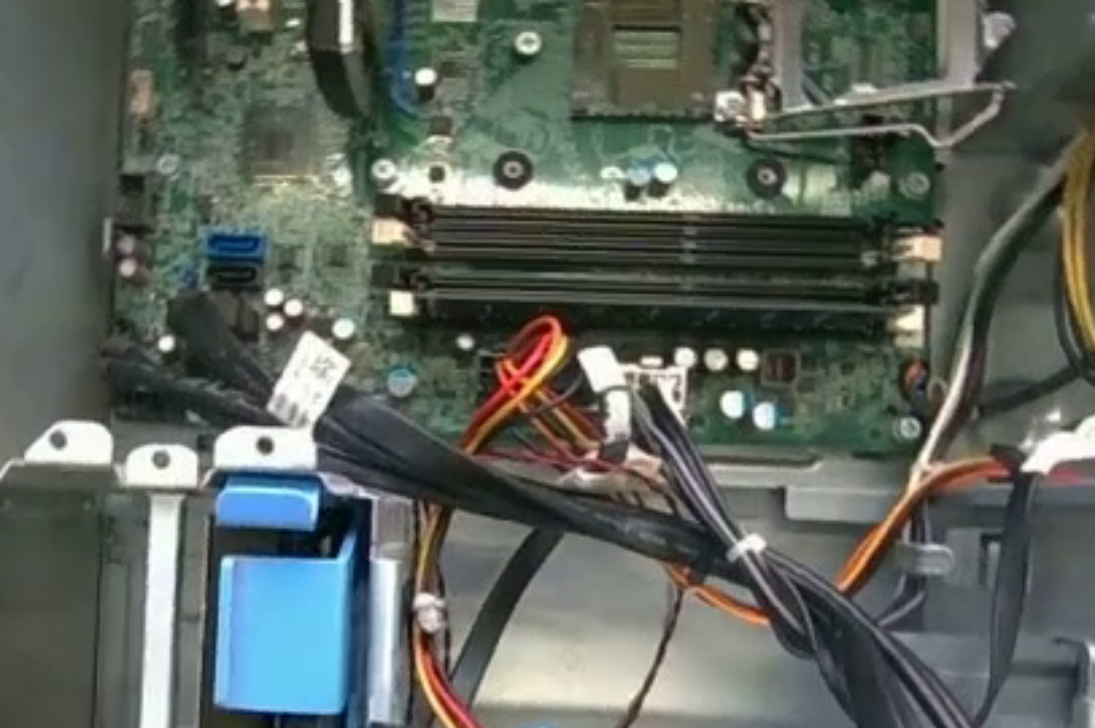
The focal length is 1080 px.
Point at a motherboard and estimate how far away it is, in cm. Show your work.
Pixel: (462, 84)
Edge pixels: (125, 106), (941, 144)
Span in the image = sqrt((941 - 125)^2 + (144 - 106)^2) = 817 px
True span ≈ 24.2 cm
Distance = focal length * true span / span in the image = 1080 * 24.2 / 817 = 32.0 cm
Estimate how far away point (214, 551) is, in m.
0.185
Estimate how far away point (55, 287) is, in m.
0.279
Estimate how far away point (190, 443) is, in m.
0.334
